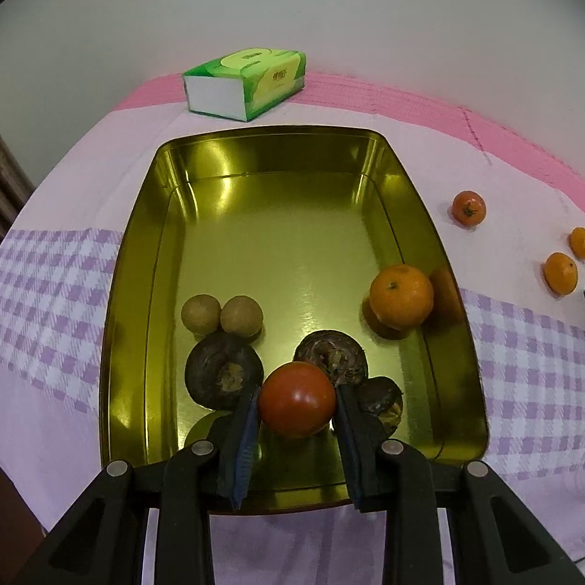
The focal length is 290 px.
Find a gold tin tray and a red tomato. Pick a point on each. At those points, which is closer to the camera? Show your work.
Gold tin tray: pixel (290, 218), depth ≈ 20.5 cm
Red tomato: pixel (298, 396), depth ≈ 10.2 cm
Depths: 10.2 < 20.5
Closer: red tomato
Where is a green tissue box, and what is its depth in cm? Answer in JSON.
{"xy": [241, 84], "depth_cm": 22.2}
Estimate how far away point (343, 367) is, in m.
0.137
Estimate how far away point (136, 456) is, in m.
0.122
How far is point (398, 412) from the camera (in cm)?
12.9
